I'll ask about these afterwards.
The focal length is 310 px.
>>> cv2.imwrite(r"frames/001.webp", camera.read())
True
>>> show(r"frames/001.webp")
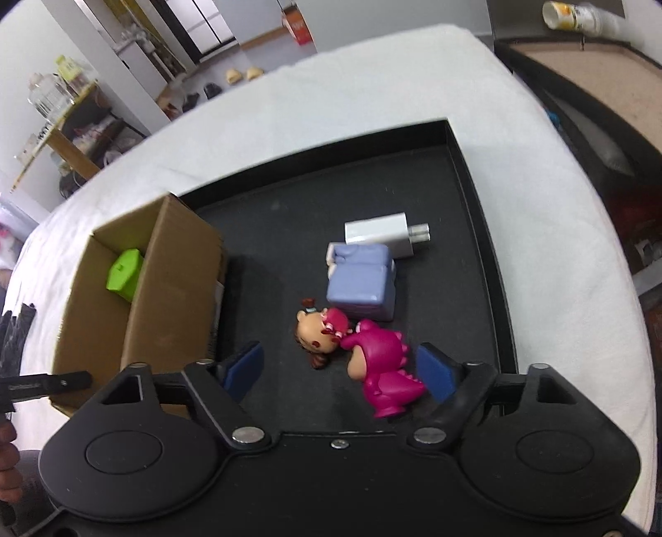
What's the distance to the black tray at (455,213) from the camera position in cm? Measured from the camera, the black tray at (455,213) is 23.5 centimeters away.
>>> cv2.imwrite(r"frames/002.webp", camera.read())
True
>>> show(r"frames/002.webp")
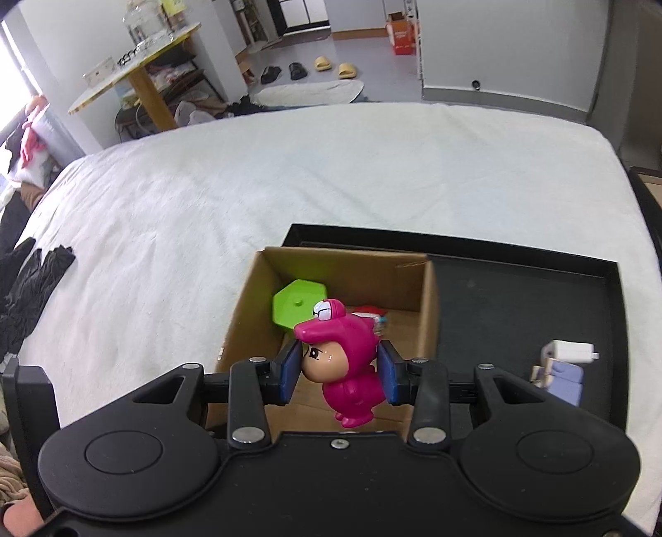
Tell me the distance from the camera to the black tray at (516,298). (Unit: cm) The black tray at (516,298) has a depth from the camera of 29.3 centimeters.
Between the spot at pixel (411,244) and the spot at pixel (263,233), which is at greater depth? Comparing the spot at pixel (411,244) with the spot at pixel (263,233), the object at greater depth is the spot at pixel (263,233).
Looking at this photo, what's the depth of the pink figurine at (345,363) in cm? From where the picture was taken, the pink figurine at (345,363) is about 12.3 centimeters away.
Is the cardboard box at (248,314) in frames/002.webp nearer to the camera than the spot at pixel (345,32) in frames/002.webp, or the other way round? From the camera's viewpoint, the closer of the spot at pixel (345,32) in frames/002.webp and the cardboard box at (248,314) in frames/002.webp is the cardboard box at (248,314) in frames/002.webp.
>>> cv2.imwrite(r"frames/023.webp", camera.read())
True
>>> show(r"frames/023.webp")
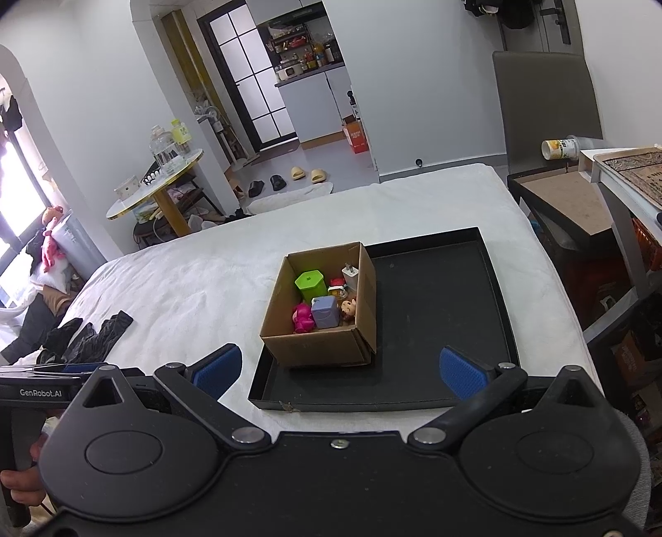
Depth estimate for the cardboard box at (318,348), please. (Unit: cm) The distance between the lens and the cardboard box at (318,348) is 43.0 centimeters.
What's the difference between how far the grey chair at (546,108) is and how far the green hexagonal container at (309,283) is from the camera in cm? Measured from the camera, the grey chair at (546,108) sits behind the green hexagonal container at (309,283) by 12.6 centimeters.
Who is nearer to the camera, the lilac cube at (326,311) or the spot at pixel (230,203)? Comparing the lilac cube at (326,311) and the spot at pixel (230,203), the smaller distance from the camera belongs to the lilac cube at (326,311).
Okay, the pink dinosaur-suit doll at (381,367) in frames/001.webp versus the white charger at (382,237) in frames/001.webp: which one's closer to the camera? Comparing the pink dinosaur-suit doll at (381,367) in frames/001.webp with the white charger at (382,237) in frames/001.webp, the nearer to the camera is the pink dinosaur-suit doll.
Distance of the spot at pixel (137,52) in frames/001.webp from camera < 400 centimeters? Yes
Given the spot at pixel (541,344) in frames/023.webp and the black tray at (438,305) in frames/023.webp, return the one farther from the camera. Of the spot at pixel (541,344) in frames/023.webp and the black tray at (438,305) in frames/023.webp, the more distant from the viewpoint is the black tray at (438,305) in frames/023.webp.
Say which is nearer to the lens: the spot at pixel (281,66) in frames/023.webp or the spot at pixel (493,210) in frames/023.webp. Of the spot at pixel (281,66) in frames/023.webp and the spot at pixel (493,210) in frames/023.webp, the one in front from the camera's view is the spot at pixel (493,210) in frames/023.webp.
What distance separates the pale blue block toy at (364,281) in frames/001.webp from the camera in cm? From where the picture was taken, the pale blue block toy at (364,281) in frames/001.webp is about 19.1 centimeters away.
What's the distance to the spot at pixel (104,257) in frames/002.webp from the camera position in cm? The range from the camera to the spot at pixel (104,257) in frames/002.webp is 49.0 centimeters.
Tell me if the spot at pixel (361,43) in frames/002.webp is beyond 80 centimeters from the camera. Yes
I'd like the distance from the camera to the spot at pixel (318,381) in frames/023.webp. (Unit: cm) The spot at pixel (318,381) in frames/023.webp is at a depth of 46.5 centimeters.
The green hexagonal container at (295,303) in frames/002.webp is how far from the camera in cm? The distance from the camera to the green hexagonal container at (295,303) in frames/002.webp is 27.5 centimeters.
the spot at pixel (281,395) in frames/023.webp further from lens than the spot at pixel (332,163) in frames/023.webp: No
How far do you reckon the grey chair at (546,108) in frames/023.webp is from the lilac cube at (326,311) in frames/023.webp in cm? A string stretched from the grey chair at (546,108) in frames/023.webp to the lilac cube at (326,311) in frames/023.webp would measure 89.1 centimeters.
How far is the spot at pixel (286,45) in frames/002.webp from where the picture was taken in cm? The spot at pixel (286,45) in frames/002.webp has a depth from the camera of 218.1 centimeters.
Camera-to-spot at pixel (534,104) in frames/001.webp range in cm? The camera is separated from the spot at pixel (534,104) in frames/001.webp by 26.5 centimeters.
